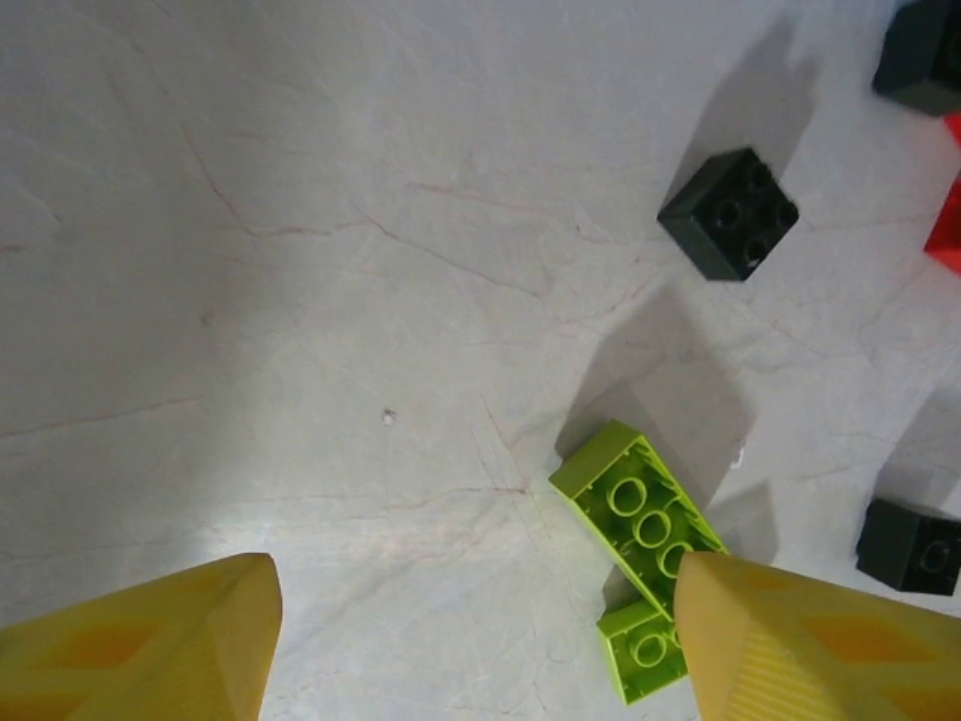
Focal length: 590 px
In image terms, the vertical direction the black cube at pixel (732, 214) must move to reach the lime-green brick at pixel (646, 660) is down.
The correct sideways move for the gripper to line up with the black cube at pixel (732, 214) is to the right.
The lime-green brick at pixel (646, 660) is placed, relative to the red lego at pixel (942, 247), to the left in this shot.
